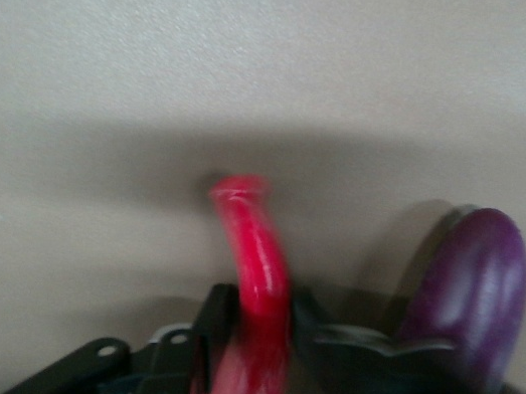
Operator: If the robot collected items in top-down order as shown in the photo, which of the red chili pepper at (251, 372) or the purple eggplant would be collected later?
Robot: The red chili pepper.
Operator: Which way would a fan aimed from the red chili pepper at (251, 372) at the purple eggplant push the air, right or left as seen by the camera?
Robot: Right.
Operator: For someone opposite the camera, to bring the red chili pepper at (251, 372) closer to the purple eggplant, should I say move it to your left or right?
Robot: Left.
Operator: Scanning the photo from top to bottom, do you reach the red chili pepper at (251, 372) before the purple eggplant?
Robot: No.
